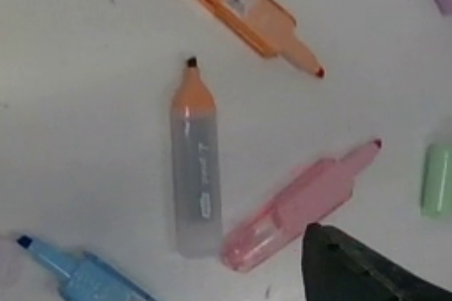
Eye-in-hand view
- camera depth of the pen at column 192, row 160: 35.8 cm.
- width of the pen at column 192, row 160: 2.5 cm.
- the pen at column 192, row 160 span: 10.5 cm.
